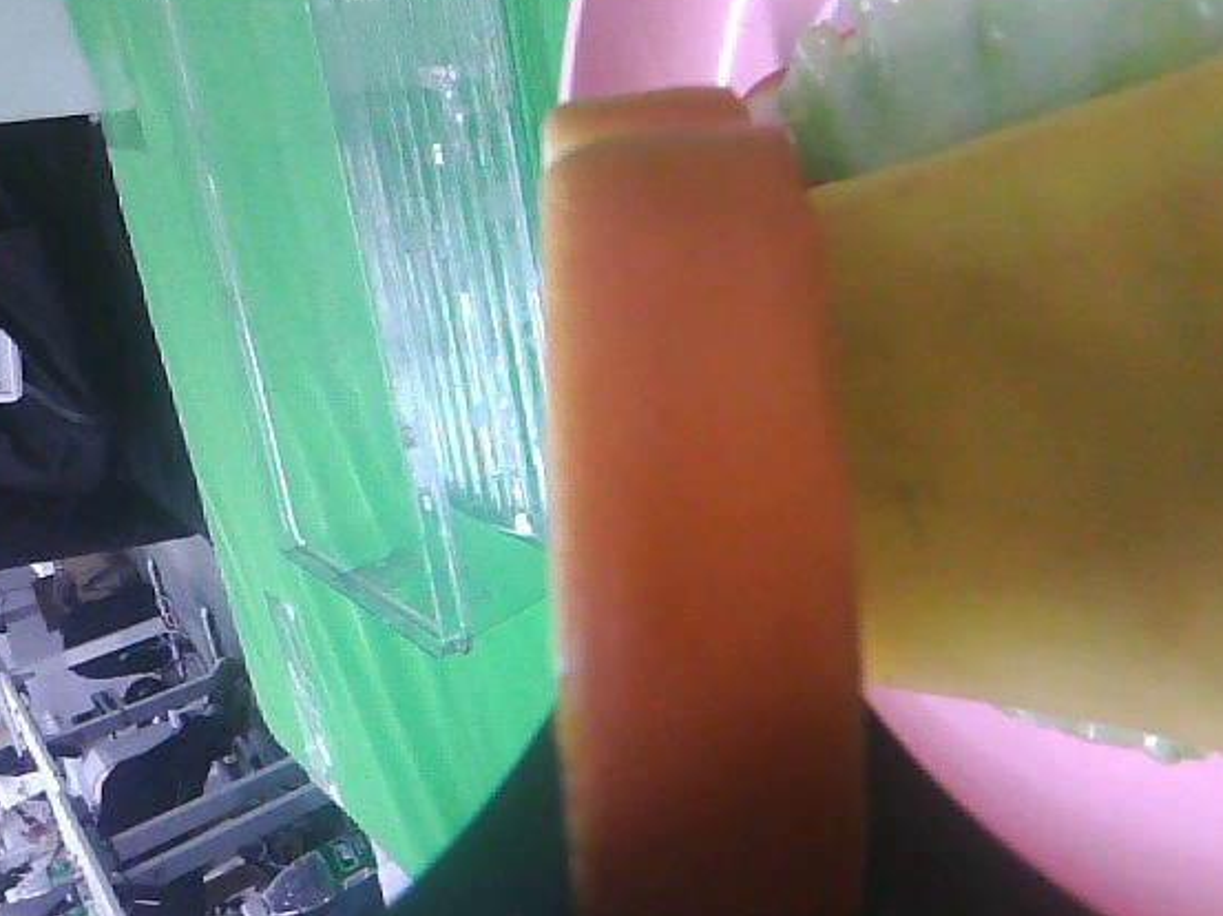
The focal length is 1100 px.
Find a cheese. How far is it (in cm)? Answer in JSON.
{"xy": [1098, 496], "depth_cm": 13.6}
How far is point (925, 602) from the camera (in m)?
0.157
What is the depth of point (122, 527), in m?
1.110
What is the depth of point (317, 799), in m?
2.761
